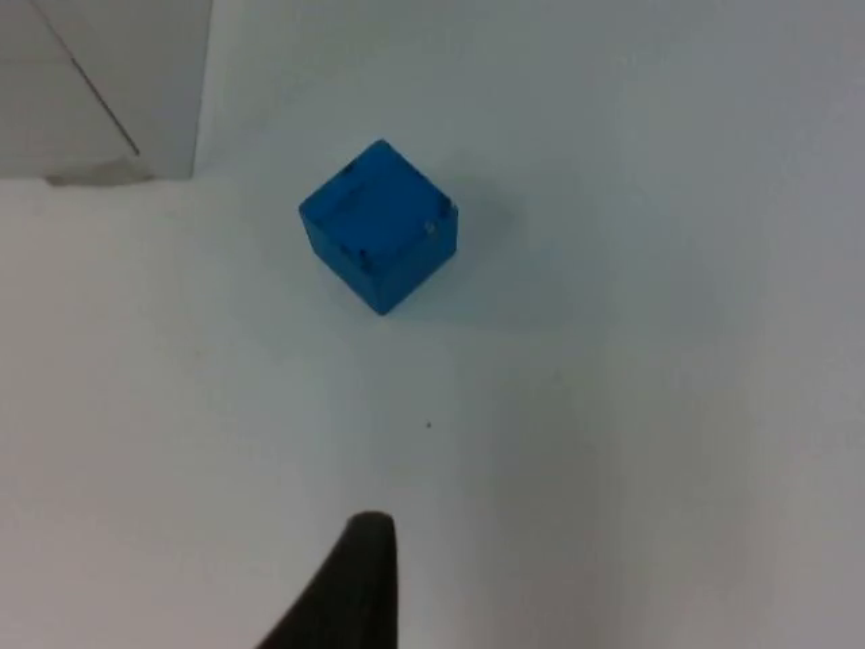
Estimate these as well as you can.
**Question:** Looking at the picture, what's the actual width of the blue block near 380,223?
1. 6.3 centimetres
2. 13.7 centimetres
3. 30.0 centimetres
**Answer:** 1.

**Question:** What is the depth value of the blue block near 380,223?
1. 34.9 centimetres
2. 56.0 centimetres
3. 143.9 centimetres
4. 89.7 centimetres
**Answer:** 1.

